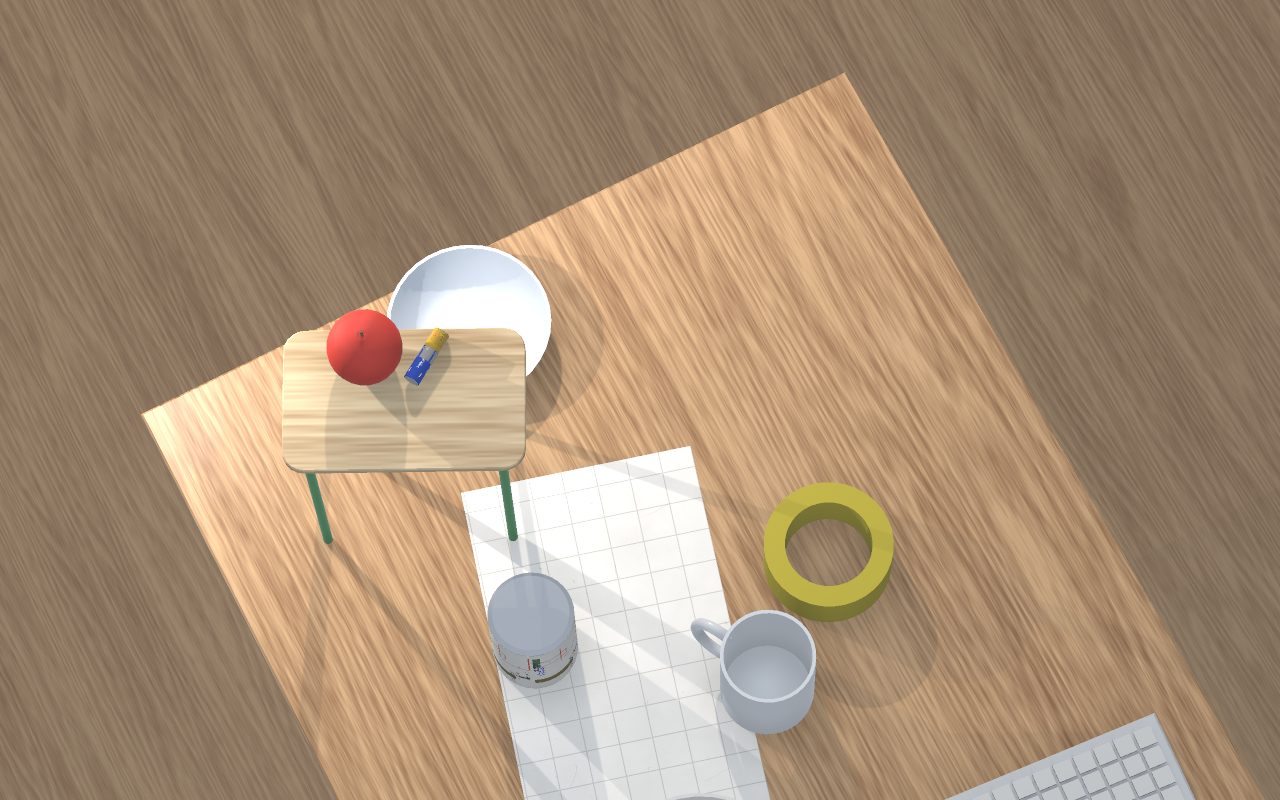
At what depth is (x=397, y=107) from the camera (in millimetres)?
5278

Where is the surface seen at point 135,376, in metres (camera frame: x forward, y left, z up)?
(5.179, 0.557, 0.026)

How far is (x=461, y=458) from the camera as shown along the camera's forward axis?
3905mm

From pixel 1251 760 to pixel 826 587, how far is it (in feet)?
3.616

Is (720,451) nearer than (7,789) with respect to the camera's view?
Yes

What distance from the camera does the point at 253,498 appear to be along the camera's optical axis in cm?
414.0

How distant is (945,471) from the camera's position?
162.86 inches

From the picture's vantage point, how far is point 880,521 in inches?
160.33

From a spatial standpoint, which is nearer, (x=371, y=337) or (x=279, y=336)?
(x=371, y=337)

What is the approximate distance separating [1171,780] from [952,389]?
40.4cm

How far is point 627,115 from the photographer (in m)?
5.270

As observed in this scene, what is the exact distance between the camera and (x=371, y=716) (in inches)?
160.36

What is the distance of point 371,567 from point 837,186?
0.546m

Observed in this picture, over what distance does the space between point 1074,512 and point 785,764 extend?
342mm

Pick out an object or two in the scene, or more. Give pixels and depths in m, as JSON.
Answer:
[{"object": "mug", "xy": [763, 669], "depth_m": 4.076}, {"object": "can", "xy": [533, 630], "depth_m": 3.981}]

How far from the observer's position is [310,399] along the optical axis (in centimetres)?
392.5

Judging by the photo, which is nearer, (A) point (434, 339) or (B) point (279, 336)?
(A) point (434, 339)

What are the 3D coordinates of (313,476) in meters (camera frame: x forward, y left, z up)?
(3.948, 0.275, -0.064)
